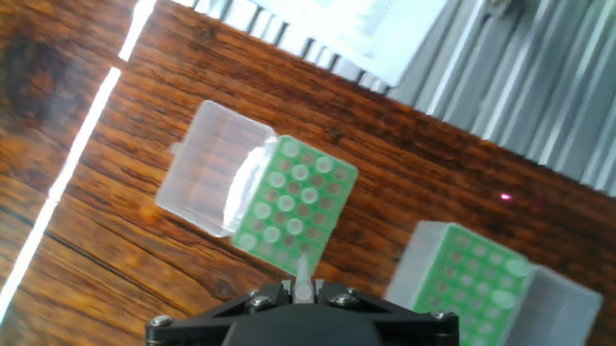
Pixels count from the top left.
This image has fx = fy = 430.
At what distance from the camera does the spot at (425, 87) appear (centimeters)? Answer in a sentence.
The camera is separated from the spot at (425, 87) by 58.2 centimeters.
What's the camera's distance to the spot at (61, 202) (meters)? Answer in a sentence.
The distance between the lens and the spot at (61, 202) is 0.575 meters.
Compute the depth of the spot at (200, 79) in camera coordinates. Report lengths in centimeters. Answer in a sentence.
The depth of the spot at (200, 79) is 58.1 centimeters.
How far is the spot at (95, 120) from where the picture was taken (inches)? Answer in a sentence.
Relative to the camera, the spot at (95, 120) sits at a depth of 22.8 inches.
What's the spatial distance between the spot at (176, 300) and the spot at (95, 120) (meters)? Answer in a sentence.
The spot at (176, 300) and the spot at (95, 120) are 0.260 meters apart.
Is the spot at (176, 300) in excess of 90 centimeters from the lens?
no
